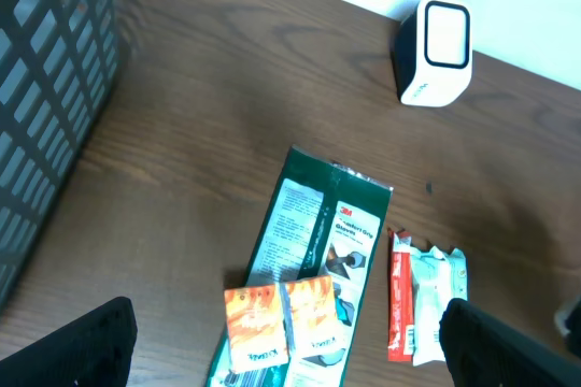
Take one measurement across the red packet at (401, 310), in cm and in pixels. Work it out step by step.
Real size: about 14.9 cm
Opposite edges: (400, 361), (403, 231)
Size in the image = sqrt((403 - 400)^2 + (361 - 231)^2) = 130 px
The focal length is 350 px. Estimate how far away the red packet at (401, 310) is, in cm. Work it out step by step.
Distance from the camera = focal length * real size / size in the image = 350 * 14.9 / 130 = 40.1 cm
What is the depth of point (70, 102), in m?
0.290
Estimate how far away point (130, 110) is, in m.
0.398
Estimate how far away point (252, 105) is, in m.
0.439
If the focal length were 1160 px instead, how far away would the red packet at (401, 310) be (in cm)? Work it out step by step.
Distance from the camera = focal length * real size / size in the image = 1160 * 14.9 / 130 = 133.0 cm
